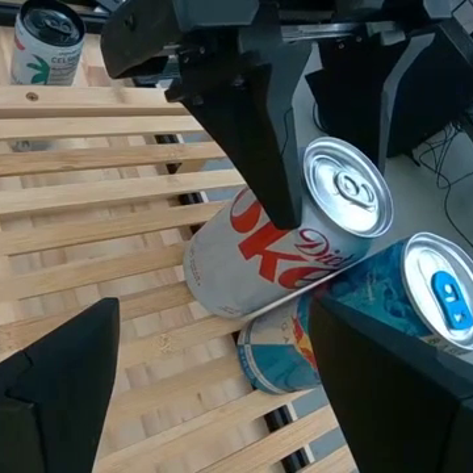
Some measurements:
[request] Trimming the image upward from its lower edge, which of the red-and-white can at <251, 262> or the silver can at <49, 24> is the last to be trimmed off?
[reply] The silver can.
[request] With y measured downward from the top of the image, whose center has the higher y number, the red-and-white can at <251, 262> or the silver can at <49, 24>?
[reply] The red-and-white can.
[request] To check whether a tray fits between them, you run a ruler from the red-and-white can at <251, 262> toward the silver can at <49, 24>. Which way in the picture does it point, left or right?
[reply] Left.
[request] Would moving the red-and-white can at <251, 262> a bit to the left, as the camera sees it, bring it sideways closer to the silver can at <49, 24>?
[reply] Yes.
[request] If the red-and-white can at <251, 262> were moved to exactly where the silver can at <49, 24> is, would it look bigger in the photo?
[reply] No.
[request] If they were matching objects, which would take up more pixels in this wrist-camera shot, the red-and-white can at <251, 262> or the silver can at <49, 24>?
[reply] The red-and-white can.
